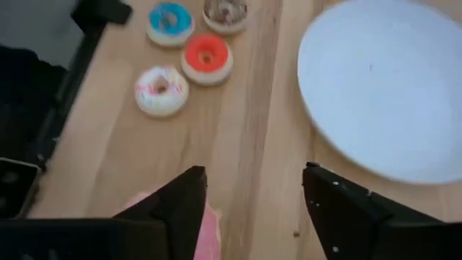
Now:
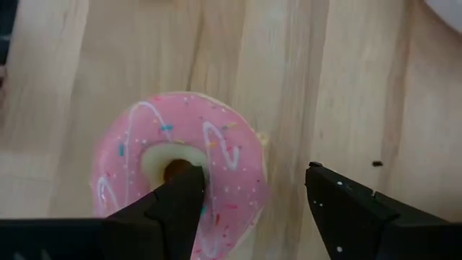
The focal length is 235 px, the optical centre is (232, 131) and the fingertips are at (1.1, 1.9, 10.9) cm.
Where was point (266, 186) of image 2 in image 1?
[220, 250]
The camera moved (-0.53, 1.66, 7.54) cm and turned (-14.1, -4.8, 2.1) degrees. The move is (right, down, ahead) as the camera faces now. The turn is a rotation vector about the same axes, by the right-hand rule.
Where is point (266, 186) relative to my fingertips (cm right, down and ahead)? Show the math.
In image 1: (220, 250)
Lens distortion: small
Without the rotation = (220, 250) rotated by (14.1, 4.8, -2.1) degrees = (243, 184)
Disparity in x = 243 - 266 = -23 px
Pixels from centre = 243 - 232 = 11 px
Depth = (focal length * move right - pixels from centre * move ahead) / disparity = (235 * (-0.53) - 11 * 7.54) / (-23) = (-124.55 - 82.94) / (-23) = -207.49 / (-23) = 9.0 cm
Right of the camera = (x - centre x) * depth / focal length = (266 - 232) * 9.0 / 235 = 1.3 cm
Down from the camera = (y - centre y) * depth / focal length = (186 - 131) * 9.0 / 235 = 2.1 cm
From the fingertips = (right, down, depth) - fingertips = (1.3, 2.1, 9.0) - (1.1, 1.9, 10.9) = (0.2, 0.2, -1.9) cm
If I closed now, would that point be between the fingertips? yes
